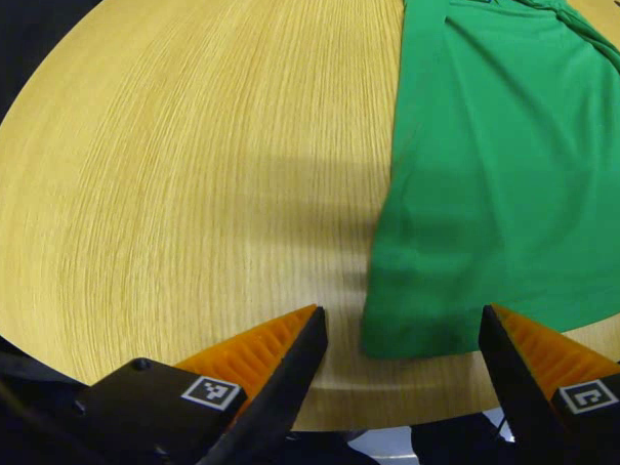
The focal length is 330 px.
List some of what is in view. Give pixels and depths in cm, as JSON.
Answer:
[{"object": "wooden table", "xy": [191, 150], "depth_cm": 19.1}, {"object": "green shirt", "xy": [529, 159], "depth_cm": 16.3}]

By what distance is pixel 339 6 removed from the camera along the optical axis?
24.1 centimetres

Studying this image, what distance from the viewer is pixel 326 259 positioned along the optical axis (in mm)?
162

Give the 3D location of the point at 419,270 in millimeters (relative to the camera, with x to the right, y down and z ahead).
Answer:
(52, 22, 152)

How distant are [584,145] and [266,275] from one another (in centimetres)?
22.6

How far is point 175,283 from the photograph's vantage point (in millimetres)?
164

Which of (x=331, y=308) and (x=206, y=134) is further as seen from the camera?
(x=206, y=134)

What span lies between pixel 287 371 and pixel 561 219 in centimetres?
16.9

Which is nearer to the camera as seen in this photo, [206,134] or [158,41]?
[206,134]

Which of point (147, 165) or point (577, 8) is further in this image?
point (577, 8)

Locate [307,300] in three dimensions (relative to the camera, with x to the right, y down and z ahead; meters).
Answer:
(-0.002, 0.037, 0.156)

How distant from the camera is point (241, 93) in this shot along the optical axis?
0.204m

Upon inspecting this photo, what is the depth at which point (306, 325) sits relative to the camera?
0.133 metres

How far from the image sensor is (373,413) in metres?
0.136

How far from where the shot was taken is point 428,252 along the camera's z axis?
0.154 m

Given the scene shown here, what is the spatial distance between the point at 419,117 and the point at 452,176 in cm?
5.1

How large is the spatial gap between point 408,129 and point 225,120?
0.383ft

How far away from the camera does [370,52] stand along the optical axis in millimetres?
210
